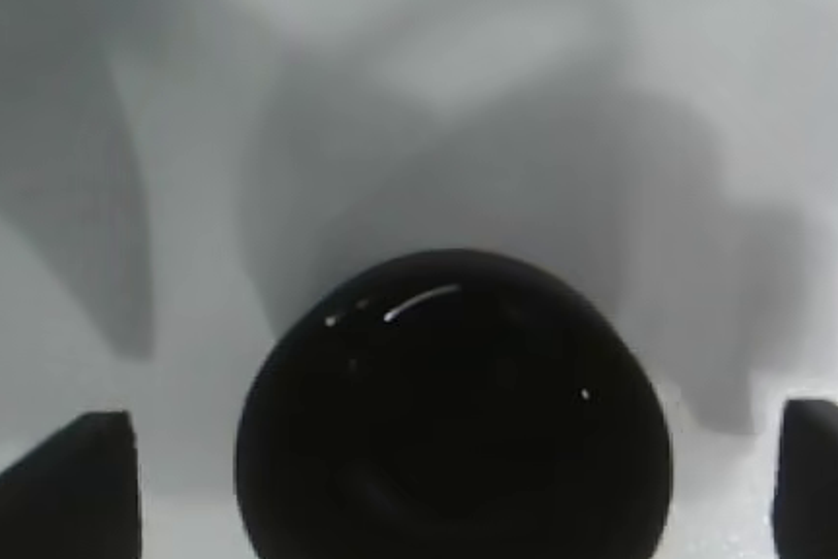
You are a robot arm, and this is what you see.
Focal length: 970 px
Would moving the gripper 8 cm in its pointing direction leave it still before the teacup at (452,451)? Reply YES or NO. NO
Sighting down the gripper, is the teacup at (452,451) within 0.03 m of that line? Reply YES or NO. YES
